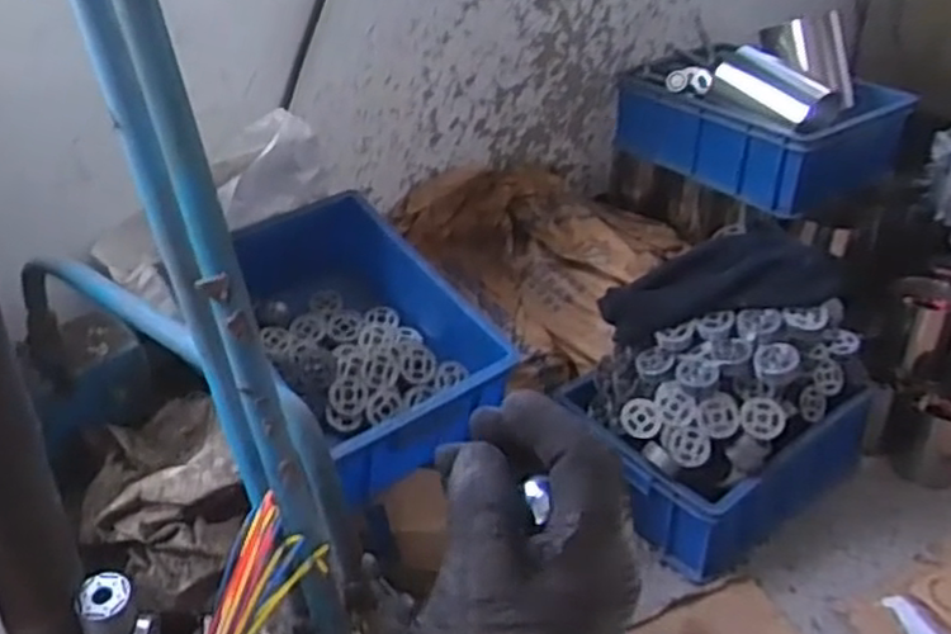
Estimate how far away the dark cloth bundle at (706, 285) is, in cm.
119.8
